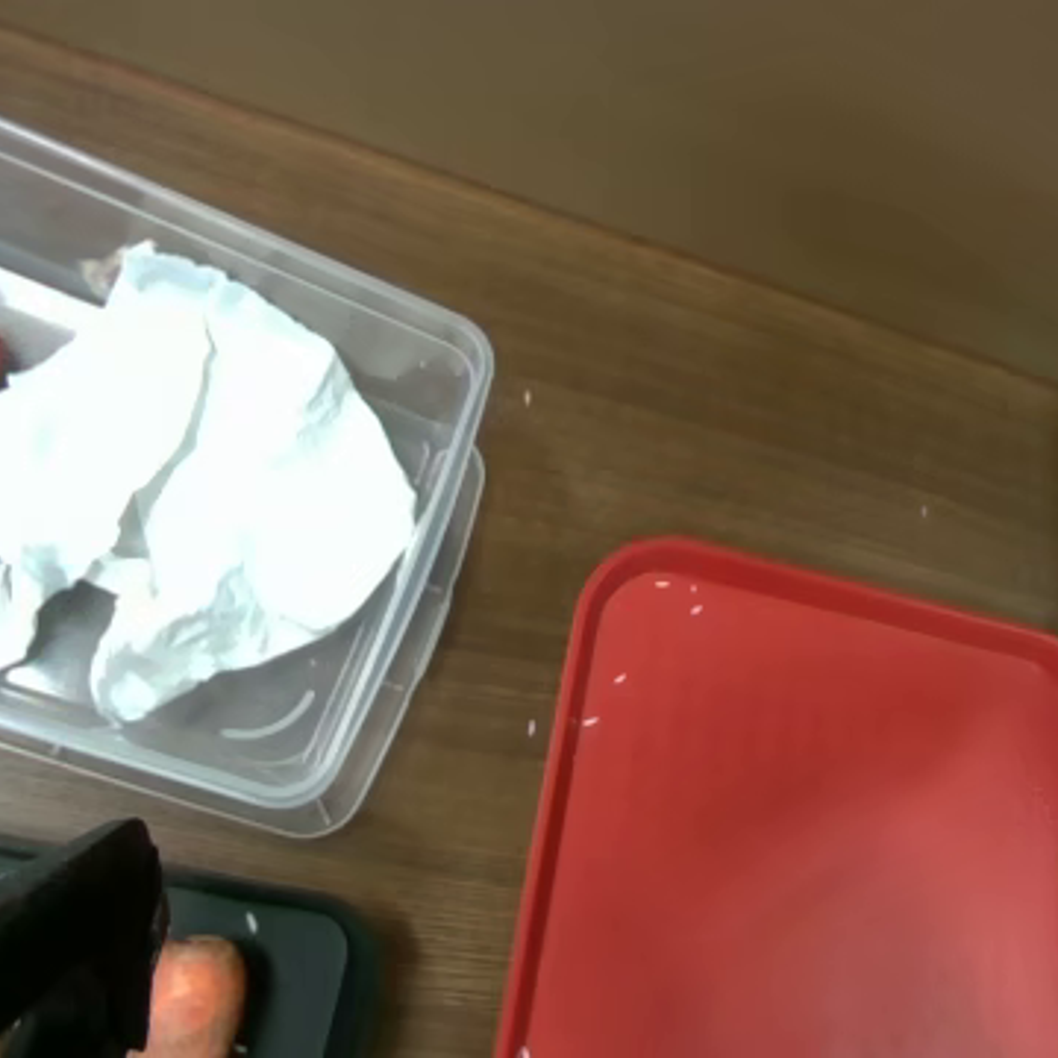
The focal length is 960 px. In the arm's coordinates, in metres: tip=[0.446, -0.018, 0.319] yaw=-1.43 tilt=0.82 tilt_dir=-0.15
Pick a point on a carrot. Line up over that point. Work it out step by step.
Carrot: pixel (198, 997)
Spot straight below the gripper: (394, 851)
Offset right in the picture ≈ -0.065 m
Offset up in the picture ≈ -0.049 m
Picture right, in the arm's axes = (cos(yaw), sin(yaw)) = (cos(-1.43), sin(-1.43)) = (0.140, -0.990)
Picture up, in the arm's axes = (-sin(yaw), cos(yaw)) = (0.990, 0.140)
Move = offset right · picture right + offset up · picture up = -0.065 · (0.140, -0.990) + (-0.049) · (0.990, 0.140) = (-0.058, 0.057) m
Goal = tip + move = (0.446, -0.018) + (-0.058, 0.057) = (0.388, 0.039) m
Length of the move = √((-0.058)² + 0.057²) = 0.081 m
Already lined up (within 0.02 m)? 0.081 ≥ 0.02, so no
